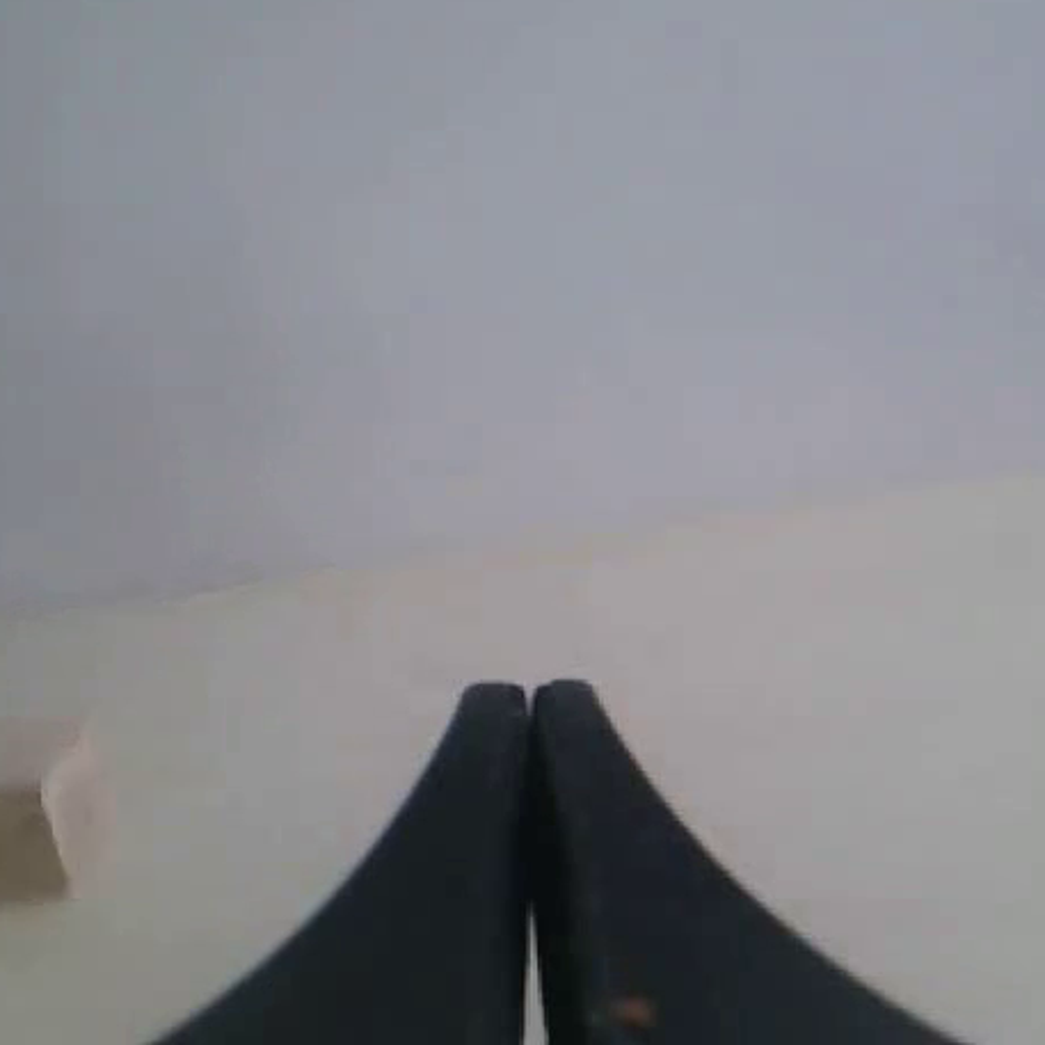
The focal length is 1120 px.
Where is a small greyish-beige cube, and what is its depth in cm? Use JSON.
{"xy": [19, 810], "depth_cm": 45.9}
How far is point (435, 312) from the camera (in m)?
0.66
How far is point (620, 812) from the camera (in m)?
0.09
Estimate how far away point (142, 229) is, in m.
0.64
